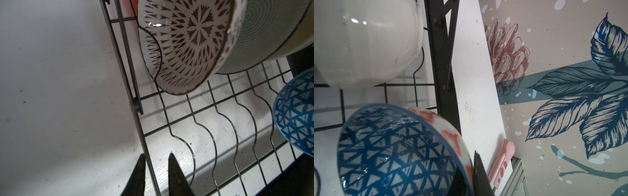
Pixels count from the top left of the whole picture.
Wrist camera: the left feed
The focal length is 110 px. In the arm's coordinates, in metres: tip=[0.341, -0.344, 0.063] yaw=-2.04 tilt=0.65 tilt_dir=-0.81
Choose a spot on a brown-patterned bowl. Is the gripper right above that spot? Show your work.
Brown-patterned bowl: pixel (185, 42)
Going straight down, the gripper lands at: (146, 144)
Error right in the image ≈ 0.035 m
Error up in the image ≈ 0.106 m
Image right, in the arm's axes = (cos(yaw), sin(yaw)) = (cos(-2.04), sin(-2.04)) = (-0.452, -0.892)
Image up, in the arm's axes = (-sin(yaw), cos(yaw)) = (0.892, -0.452)
Move = error right × image right + error up × image up = 0.035 × (-0.452, -0.892) + 0.106 × (0.892, -0.452) = (0.079, -0.079) m
New position = tip + move = (0.341, -0.344) + (0.079, -0.079) = (0.420, -0.423) m
Distance to move = √(0.079² + (-0.079)²) = 0.112 m
Lined up (within 0.02 m)? 0.112 ≥ 0.02, so no
